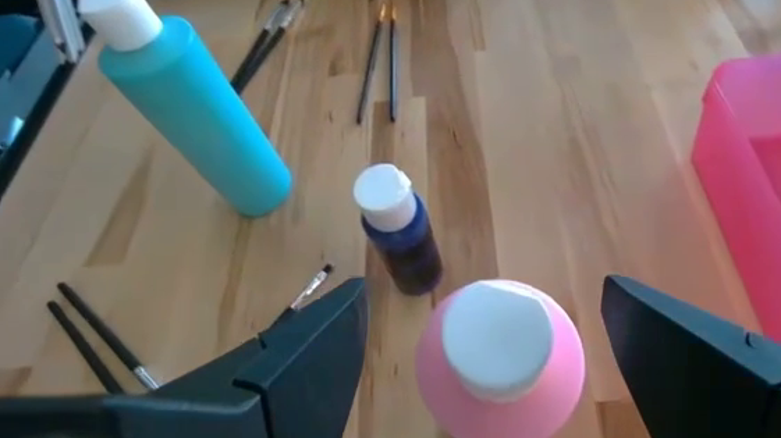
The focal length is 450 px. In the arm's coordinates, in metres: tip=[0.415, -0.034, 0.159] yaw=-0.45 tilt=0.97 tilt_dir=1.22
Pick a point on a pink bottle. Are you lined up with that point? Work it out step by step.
Pink bottle: at (500, 362)
Spot straight below the gripper: (496, 301)
Error right in the image ≈ 0.001 m
Error up in the image ≈ -0.015 m
Image right, in the arm's axes = (cos(yaw), sin(yaw)) = (cos(-0.45), sin(-0.45)) = (0.900, -0.435)
Image up, in the arm's axes = (-sin(yaw), cos(yaw)) = (0.435, 0.900)
Move = error right × image right + error up × image up = 0.001 × (0.900, -0.435) + (-0.015) × (0.435, 0.900) = (-0.006, -0.014) m
New position = tip + move = (0.415, -0.034) + (-0.006, -0.014) = (0.409, -0.048) m
Distance to move = √((-0.006)² + (-0.014)²) = 0.015 m
Lined up (within 0.02 m)? 0.015 < 0.02, so yes
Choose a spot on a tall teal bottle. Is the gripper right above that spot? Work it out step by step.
Tall teal bottle: at (159, 67)
Spot straight below the gripper: (496, 301)
Error right in the image ≈ -0.162 m
Error up in the image ≈ 0.140 m
Image right, in the arm's axes = (cos(yaw), sin(yaw)) = (cos(-0.45), sin(-0.45)) = (0.900, -0.435)
Image up, in the arm's axes = (-sin(yaw), cos(yaw)) = (0.435, 0.900)
Move = error right × image right + error up × image up = -0.162 × (0.900, -0.435) + 0.140 × (0.435, 0.900) = (-0.085, 0.196) m
New position = tip + move = (0.415, -0.034) + (-0.085, 0.196) = (0.330, 0.162) m
Distance to move = √((-0.085)² + 0.196²) = 0.214 m
Lined up (within 0.02 m)? 0.214 ≥ 0.02, so no
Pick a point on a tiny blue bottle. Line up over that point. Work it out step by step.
Tiny blue bottle: at (397, 228)
Spot straight below the gripper: (496, 301)
Error right in the image ≈ -0.049 m
Error up in the image ≈ 0.073 m
Image right, in the arm's axes = (cos(yaw), sin(yaw)) = (cos(-0.45), sin(-0.45)) = (0.900, -0.435)
Image up, in the arm's axes = (-sin(yaw), cos(yaw)) = (0.435, 0.900)
Move = error right × image right + error up × image up = -0.049 × (0.900, -0.435) + 0.073 × (0.435, 0.900) = (-0.012, 0.087) m
New position = tip + move = (0.415, -0.034) + (-0.012, 0.087) = (0.403, 0.053) m
Distance to move = √((-0.012)² + 0.087²) = 0.088 m
Lined up already (within 0.02 m)? 0.088 ≥ 0.02, so no
